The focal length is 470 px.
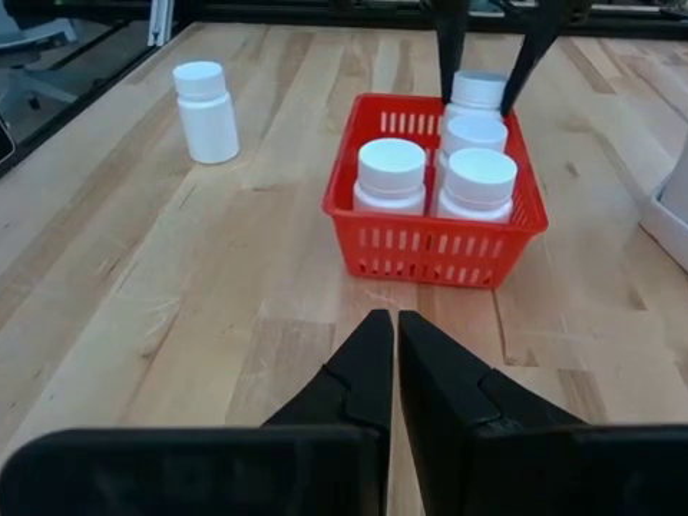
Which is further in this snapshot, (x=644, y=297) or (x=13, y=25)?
(x=13, y=25)

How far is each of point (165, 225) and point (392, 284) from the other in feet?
0.527

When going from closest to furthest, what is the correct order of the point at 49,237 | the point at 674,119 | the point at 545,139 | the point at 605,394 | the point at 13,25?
the point at 605,394, the point at 49,237, the point at 545,139, the point at 674,119, the point at 13,25

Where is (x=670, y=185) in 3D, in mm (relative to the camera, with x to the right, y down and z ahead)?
(208, -46, 287)

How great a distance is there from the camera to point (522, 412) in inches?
2.40

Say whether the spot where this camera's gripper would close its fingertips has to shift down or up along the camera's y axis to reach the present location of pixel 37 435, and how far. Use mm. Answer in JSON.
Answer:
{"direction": "down", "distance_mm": 60}

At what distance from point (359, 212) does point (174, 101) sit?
1.068 ft

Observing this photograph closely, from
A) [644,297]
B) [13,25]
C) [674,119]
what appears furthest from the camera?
[13,25]

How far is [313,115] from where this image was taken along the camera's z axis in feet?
1.467

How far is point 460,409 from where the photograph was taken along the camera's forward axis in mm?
64

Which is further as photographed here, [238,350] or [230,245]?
[230,245]

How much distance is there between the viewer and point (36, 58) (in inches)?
88.00

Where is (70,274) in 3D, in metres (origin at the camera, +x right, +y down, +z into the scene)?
(-0.164, 0.010, 0.284)

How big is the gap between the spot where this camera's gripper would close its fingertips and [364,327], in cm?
1.9

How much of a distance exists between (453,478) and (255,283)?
22.2 cm

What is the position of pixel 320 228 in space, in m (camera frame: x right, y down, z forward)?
(-0.016, -0.020, 0.317)

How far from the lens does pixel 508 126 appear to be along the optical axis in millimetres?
296

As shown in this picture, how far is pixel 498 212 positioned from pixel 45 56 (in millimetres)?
3206

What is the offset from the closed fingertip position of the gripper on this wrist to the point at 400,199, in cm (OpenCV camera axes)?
(1.6, -4.8, 13.5)

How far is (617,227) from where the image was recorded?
31.5cm

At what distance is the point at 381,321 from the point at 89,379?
0.191 meters

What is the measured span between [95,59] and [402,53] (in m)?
2.814

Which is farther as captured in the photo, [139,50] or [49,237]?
[139,50]

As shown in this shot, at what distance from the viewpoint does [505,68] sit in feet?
1.781

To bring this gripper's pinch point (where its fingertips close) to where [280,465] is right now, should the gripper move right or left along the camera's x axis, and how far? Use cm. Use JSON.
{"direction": "left", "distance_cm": 1.9}

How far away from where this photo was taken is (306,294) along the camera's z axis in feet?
0.887

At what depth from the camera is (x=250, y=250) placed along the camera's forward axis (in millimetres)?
300
